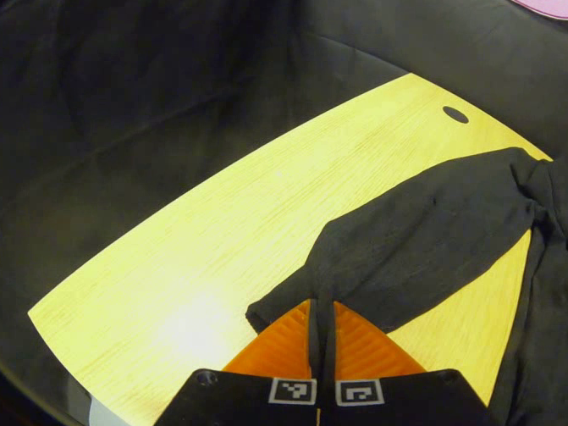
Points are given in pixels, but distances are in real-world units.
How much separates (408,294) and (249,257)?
11.3 cm

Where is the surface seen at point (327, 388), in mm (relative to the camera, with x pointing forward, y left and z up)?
(73, -11, -69)

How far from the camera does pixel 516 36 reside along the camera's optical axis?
29.7 centimetres

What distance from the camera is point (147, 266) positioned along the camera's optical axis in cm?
16.0

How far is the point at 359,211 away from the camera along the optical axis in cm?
20.6

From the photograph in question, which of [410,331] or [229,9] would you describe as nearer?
[410,331]

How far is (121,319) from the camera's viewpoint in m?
0.134

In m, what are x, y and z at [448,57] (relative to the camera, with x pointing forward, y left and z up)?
(0.454, -0.382, 0.429)

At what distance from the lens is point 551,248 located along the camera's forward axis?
180 millimetres

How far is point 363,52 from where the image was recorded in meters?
0.585

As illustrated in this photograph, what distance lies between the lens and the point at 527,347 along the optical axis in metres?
0.121

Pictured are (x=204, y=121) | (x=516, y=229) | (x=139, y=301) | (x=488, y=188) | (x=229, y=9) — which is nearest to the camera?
(x=139, y=301)

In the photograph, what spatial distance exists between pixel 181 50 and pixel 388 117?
43.3 cm

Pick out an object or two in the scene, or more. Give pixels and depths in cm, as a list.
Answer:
- sleeve (413, 245): 19.1 cm

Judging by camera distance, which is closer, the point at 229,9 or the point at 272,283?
the point at 272,283

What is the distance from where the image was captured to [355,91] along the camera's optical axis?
26.92 inches

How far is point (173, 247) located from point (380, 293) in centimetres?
14.3

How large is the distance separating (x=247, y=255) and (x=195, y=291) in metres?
0.045
